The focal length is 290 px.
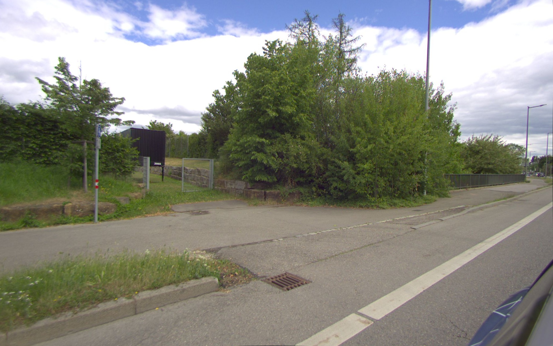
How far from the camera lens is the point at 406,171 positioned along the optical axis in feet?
42.1

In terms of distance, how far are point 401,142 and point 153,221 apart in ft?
37.3

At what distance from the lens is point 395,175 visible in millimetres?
13348

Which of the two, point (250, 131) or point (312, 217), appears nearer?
point (312, 217)

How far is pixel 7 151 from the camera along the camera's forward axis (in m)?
11.1

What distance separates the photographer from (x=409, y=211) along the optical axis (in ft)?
36.0

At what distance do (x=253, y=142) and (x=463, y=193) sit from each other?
1222 cm

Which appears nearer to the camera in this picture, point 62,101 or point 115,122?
point 62,101

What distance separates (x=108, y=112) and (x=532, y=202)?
19.3m

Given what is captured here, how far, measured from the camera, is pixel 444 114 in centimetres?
1774

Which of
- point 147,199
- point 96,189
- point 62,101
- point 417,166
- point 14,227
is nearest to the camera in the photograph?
point 14,227

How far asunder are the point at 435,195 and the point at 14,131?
60.3 feet

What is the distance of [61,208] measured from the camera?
8619 mm

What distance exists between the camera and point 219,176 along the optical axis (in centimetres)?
1701

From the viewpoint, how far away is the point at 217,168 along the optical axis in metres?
18.5

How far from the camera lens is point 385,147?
1257 centimetres

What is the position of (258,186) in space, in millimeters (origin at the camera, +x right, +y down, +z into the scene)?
(-706, 834, 14264)

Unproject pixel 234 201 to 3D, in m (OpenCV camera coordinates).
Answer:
(-1.81, 1.44, 13.38)

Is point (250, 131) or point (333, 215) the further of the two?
point (250, 131)

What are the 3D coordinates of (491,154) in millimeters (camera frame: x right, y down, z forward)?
(28594, -1894, 37330)

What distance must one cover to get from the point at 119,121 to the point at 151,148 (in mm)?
11649

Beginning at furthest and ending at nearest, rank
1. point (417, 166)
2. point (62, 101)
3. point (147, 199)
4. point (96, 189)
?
1. point (417, 166)
2. point (147, 199)
3. point (96, 189)
4. point (62, 101)

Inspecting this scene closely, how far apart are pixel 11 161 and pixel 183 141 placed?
1172 inches
